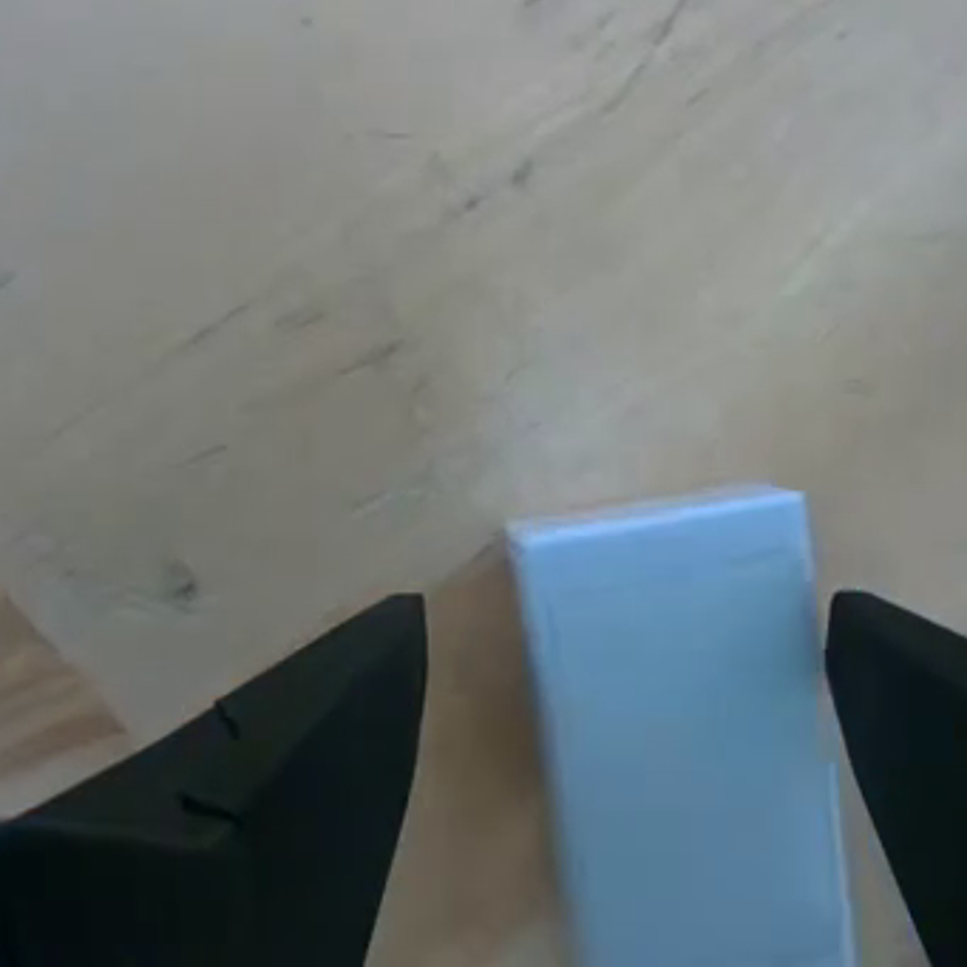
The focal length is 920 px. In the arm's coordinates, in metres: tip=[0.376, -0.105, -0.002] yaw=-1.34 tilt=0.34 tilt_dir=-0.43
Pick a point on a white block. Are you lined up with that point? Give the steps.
White block: at (673, 713)
Spot straight below the gripper: (637, 625)
Offset right in the image ≈ 0.003 m
Offset up in the image ≈ -0.009 m
Image right, in the arm's axes = (cos(yaw), sin(yaw)) = (cos(-1.34), sin(-1.34)) = (0.229, -0.973)
Image up, in the arm's axes = (-sin(yaw), cos(yaw)) = (0.973, 0.229)
Move = offset right · image right + offset up · image up = 0.003 · (0.229, -0.973) + (-0.009) · (0.973, 0.229) = (-0.008, -0.005) m
Goal = tip + move = (0.376, -0.105) + (-0.008, -0.005) = (0.368, -0.110) m
Distance to move = √((-0.008)² + (-0.005)²) = 0.009 m
Lined up (within 0.02 m)? 0.009 < 0.02, so yes
